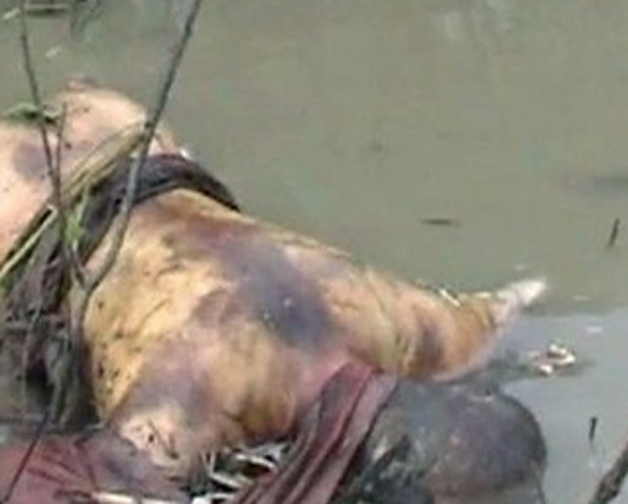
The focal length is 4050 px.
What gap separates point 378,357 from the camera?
236 inches

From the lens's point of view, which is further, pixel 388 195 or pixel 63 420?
pixel 388 195

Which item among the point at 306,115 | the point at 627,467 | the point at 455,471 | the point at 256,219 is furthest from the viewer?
the point at 306,115

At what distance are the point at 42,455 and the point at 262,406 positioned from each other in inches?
12.8

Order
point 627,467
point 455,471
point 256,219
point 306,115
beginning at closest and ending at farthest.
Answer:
point 627,467 < point 455,471 < point 256,219 < point 306,115

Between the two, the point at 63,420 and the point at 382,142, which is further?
the point at 382,142

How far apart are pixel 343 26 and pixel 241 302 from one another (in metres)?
3.96

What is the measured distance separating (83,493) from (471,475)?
53 centimetres

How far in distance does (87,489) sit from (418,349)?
785mm

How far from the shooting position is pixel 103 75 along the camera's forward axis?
9.21 m

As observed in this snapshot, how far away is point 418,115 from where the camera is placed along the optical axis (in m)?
8.58

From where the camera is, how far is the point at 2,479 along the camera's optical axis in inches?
223

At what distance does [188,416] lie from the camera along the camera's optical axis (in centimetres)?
574

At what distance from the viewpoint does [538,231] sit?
24.2ft

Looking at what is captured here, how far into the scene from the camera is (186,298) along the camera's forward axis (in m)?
5.95

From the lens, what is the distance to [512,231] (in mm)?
7397

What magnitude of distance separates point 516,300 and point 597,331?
18cm

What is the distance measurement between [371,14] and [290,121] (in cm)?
147

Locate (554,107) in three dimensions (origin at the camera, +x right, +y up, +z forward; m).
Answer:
(0.51, 0.31, 8.59)

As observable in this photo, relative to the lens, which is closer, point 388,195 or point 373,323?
point 373,323

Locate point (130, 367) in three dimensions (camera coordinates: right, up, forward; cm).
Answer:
(-27, -17, 591)

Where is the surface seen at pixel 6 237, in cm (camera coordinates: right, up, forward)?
(-51, 2, 673)

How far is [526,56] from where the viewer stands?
9.27 metres
